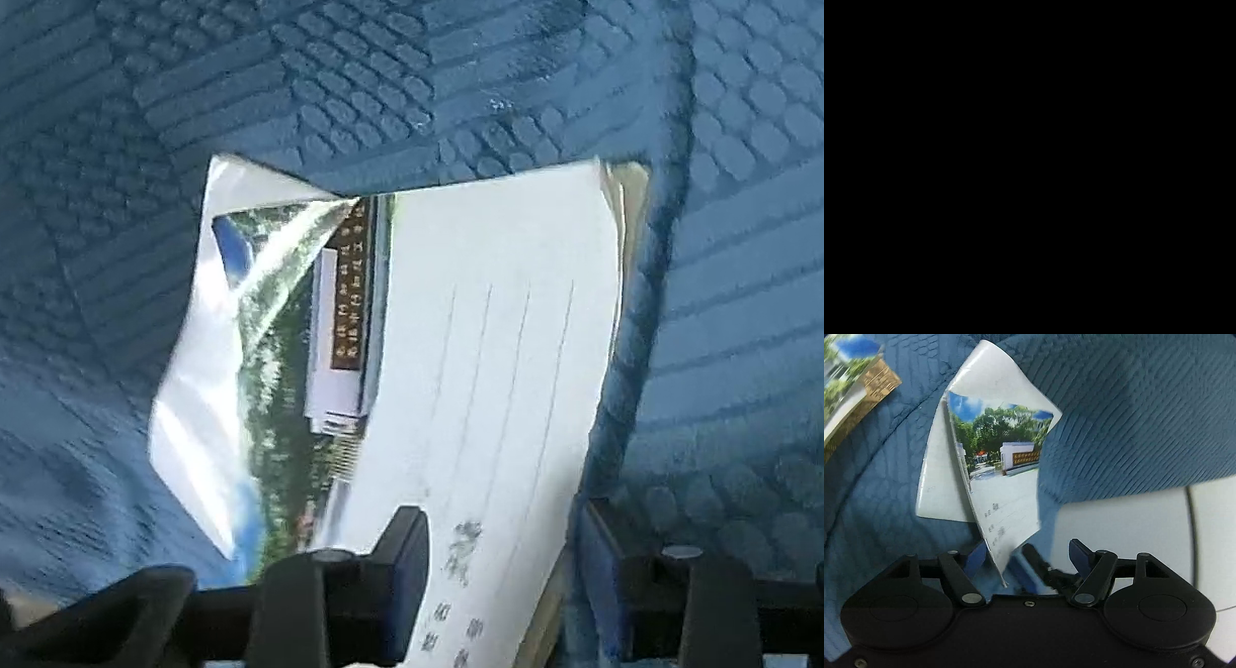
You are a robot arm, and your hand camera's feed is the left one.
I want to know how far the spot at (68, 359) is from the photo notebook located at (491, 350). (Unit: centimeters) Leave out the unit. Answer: 21.1
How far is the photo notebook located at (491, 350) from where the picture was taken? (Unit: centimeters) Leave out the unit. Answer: 20.5
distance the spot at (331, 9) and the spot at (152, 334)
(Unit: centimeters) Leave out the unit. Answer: 16.2
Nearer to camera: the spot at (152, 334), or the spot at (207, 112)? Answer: spot at (207, 112)
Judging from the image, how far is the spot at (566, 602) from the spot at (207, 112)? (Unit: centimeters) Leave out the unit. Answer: 21.0
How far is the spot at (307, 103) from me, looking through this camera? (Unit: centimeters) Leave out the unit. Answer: 26.4
